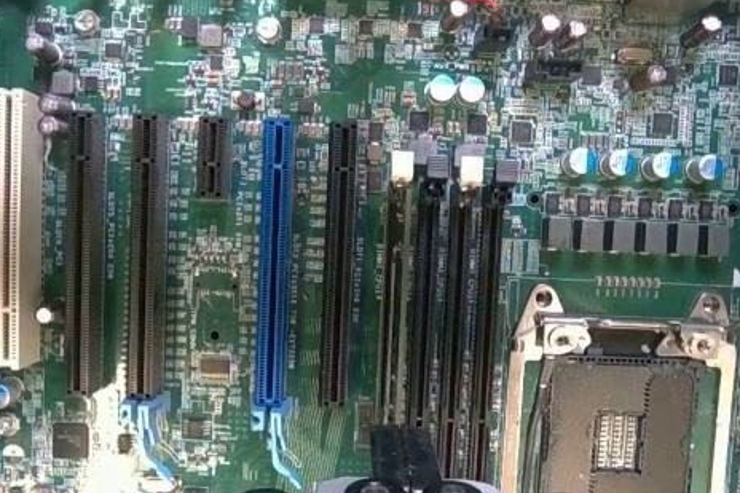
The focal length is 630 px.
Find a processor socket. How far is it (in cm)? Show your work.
Pixel: (625, 429)
Opposite edges: (505, 412), (729, 421)
Size in the image = sqrt((729 - 505)**2 + (421 - 412)**2) = 224 px
Real size ~ 7.6 cm
Depth = focal length * real size / size in the image = 630 * 7.6 / 224 = 21.4 cm
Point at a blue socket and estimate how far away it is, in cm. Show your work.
Pixel: (273, 265)
Opposite edges: (269, 409), (279, 119)
Size in the image = sqrt((279 - 269)**2 + (409 - 119)**2) = 290 px
Real size ~ 9.0 cm
Depth = focal length * real size / size in the image = 630 * 9.0 / 290 = 19.6 cm
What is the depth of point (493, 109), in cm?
20.1
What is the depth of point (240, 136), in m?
0.20
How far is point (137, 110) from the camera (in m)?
0.20
